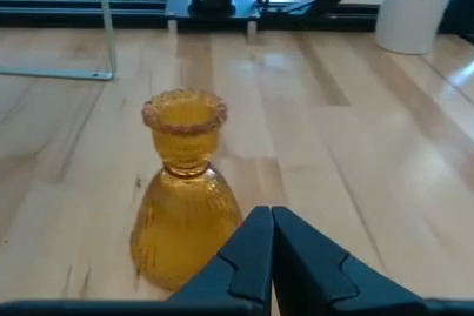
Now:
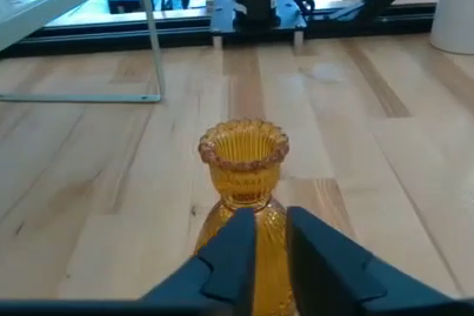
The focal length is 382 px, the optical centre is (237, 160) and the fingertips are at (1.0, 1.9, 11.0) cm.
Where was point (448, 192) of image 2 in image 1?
[377, 173]
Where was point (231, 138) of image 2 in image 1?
[173, 103]
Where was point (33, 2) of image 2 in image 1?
out of view
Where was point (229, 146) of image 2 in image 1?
[171, 110]
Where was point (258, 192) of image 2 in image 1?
[197, 157]
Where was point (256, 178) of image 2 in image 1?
[196, 143]
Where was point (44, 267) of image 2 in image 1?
out of view
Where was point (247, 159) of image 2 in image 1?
[187, 122]
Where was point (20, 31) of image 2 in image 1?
out of view
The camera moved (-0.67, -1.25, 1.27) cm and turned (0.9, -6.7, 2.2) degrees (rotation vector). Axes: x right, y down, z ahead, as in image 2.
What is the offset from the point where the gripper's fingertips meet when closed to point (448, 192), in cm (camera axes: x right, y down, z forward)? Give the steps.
Match in image 1: (377, 173)
Lens distortion: small
Without the rotation = (377, 173) rotated by (-0.9, 6.7, -2.2) degrees = (431, 173)
Shift in y = 173 − 192 = -19 px
Pixels from centre = 173 − 160 = 13 px
Depth = (focal length × move down − pixels from centre × move ahead) ÷ shift = (382 × (-1.25) − 13 × 1.27) ÷ (-19) = (-477.5 − 16.51) ÷ (-19) = -494.01 ÷ (-19) = 26.0 cm
Right of the camera = (x − centre x) × depth ÷ focal length = (448 − 237) × 26.0 ÷ 382 = 14.4 cm
Down from the camera = (y − centre y) × depth ÷ focal length = (192 − 160) × 26.0 ÷ 382 = 2.2 cm
From the fingertips = (right, down, depth) − fingertips = (14.4, 2.2, 26.0) − (1.0, 1.9, 11.0) = (13.4, 0.3, 15.0) cm
Is that point where the fingertips would close? no
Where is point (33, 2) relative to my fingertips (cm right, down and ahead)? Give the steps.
Match in image 1: out of view, so can't triangulate
Depth ≈ 20.1 cm
Right of the camera ≈ -10.9 cm
Down from the camera ≈ -8.4 cm
From the fingertips = (right, down, depth) − fingertips = (-10.9, -8.4, 20.1) − (1.0, 1.9, 11.0) = (-11.9, -10.3, 9.1) cm
Is that point where the fingertips would close? no
